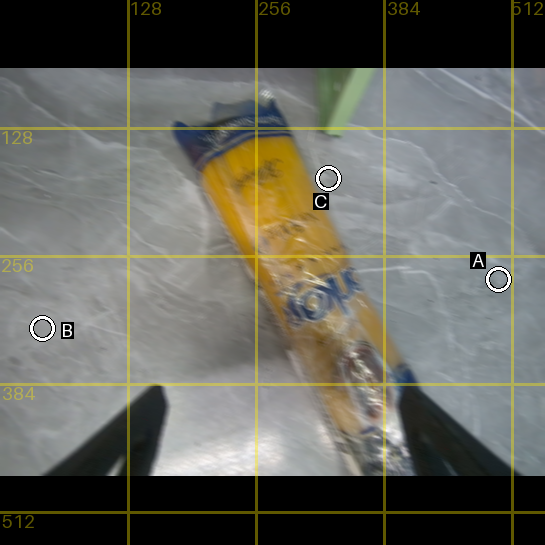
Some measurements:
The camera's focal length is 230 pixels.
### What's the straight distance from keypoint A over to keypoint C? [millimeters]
167 mm

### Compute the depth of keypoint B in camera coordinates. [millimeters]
148 mm

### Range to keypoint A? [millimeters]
185 mm

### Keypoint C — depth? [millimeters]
181 mm

